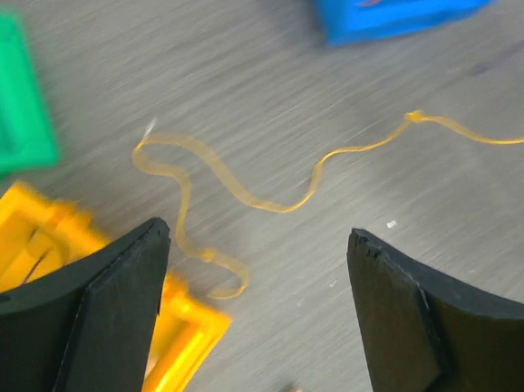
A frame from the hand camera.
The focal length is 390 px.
Input: Fingertips to the yellow bin at 33,234, what's the distance?
Output: 0.243 metres, roughly.
